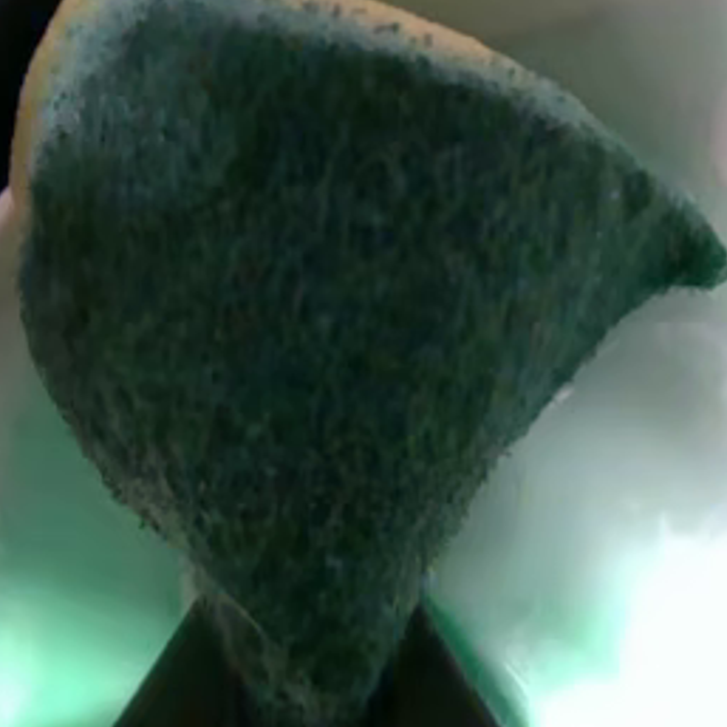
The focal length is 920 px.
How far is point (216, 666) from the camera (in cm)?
7.1
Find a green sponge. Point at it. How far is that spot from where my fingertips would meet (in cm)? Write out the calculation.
Where the fingertips would meet: at (300, 615), depth ≈ 9.5 cm
Green sponge: at (349, 230), depth ≈ 6.8 cm
Ahead = object depth − fingertip depth = 6.8 − 9.5 = -2.7 cm
Right of the fingertips ≈ 0.4 cm
Down from the fingertips ≈ -3.8 cm
Total distance = √(ahead² + right² + down²) = √((-2.7)² + 0.4² + (-3.8)²) = 4.7 cm
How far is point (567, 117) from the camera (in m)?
0.071
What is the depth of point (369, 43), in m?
0.067
